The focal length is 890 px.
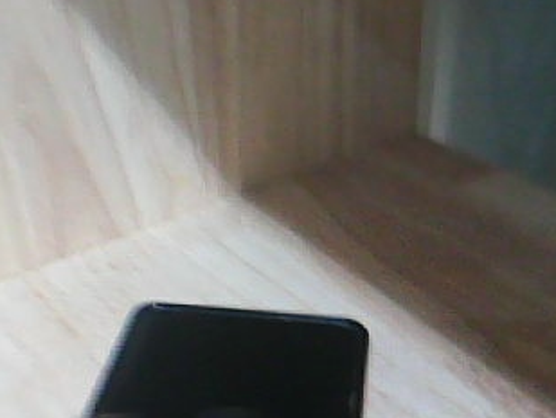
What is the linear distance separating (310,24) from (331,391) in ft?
0.711

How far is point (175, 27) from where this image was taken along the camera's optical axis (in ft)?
1.090

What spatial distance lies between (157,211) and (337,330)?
0.173 m

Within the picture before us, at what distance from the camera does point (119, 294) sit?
32.6cm

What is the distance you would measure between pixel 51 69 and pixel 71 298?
8.4 centimetres

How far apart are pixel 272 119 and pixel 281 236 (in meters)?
0.051

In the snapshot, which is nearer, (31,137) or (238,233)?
(31,137)

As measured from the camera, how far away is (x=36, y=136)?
31.2cm

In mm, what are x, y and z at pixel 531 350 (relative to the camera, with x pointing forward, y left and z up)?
(298, -81, -46)

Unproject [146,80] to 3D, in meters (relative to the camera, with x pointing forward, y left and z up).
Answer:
(0.333, 0.049, 0.048)

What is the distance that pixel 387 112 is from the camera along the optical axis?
1.380ft

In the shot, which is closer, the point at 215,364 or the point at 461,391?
the point at 215,364

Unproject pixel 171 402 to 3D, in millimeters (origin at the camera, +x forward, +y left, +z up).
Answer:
(149, 18, -33)

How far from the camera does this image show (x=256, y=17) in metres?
0.354

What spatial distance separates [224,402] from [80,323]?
0.465ft

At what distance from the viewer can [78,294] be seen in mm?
326

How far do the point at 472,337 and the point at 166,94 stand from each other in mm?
142

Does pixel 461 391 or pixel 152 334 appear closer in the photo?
pixel 152 334

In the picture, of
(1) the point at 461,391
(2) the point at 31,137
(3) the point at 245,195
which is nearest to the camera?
(1) the point at 461,391

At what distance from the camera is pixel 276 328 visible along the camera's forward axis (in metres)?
0.201

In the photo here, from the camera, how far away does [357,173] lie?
409 millimetres

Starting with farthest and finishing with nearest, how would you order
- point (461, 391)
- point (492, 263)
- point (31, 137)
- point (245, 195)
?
point (245, 195) → point (492, 263) → point (31, 137) → point (461, 391)

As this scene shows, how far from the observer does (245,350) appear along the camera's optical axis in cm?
19.6
